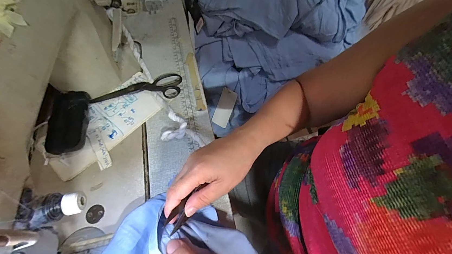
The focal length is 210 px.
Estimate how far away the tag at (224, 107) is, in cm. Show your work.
Opposite edges: (231, 90), (217, 125)
Physical span ≈ 11.0 cm
Span in pixels = √((231 − 217)² + (125 − 90)²) = 38 px
Depth = focal length × physical span / span in pixels = 210 × 11.0 / 38 = 60.8 cm
